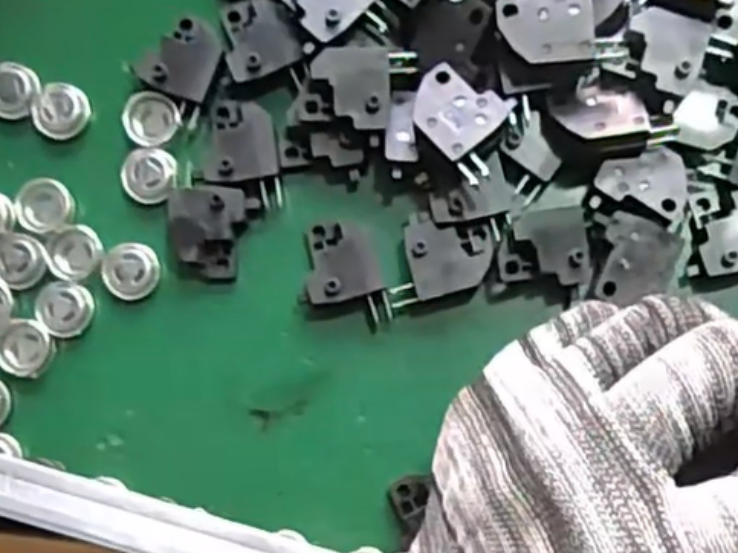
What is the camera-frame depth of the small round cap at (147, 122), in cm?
29.3
